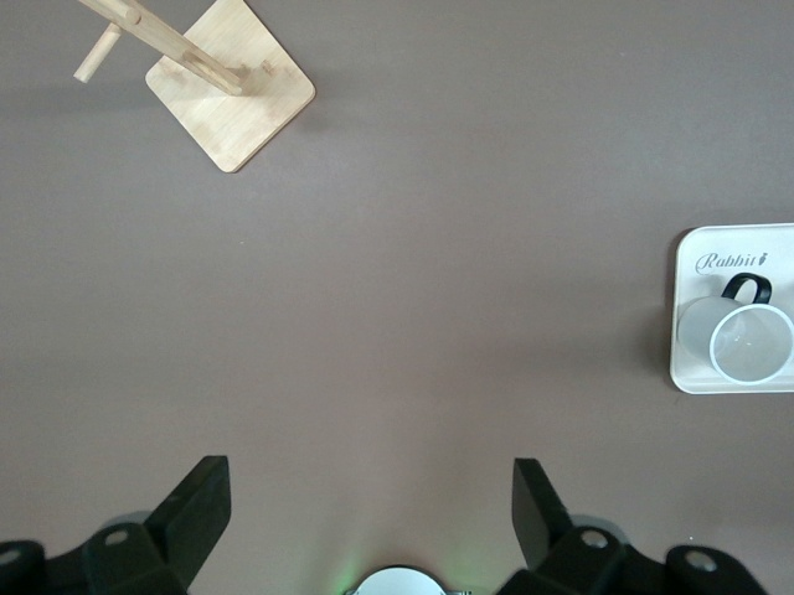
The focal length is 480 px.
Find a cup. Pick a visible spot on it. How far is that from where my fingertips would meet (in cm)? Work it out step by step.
Where the fingertips would meet: pixel (370, 484), depth: about 16.4 cm
Cup: pixel (746, 340), depth: about 62.1 cm
Forward = object depth - fingertip depth = 62.1 - 16.4 = 45.7 cm
Right of the fingertips: about 46.0 cm
Down from the fingertips: about -1.3 cm
Total distance = sqrt(forward^2 + right^2 + down^2) = sqrt(45.7^2 + 46.0^2 + (-1.3)^2) = 64.9 cm
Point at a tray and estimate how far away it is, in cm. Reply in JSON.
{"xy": [712, 253], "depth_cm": 60.9}
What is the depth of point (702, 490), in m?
0.667
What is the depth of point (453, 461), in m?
0.681
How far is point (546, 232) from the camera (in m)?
0.619
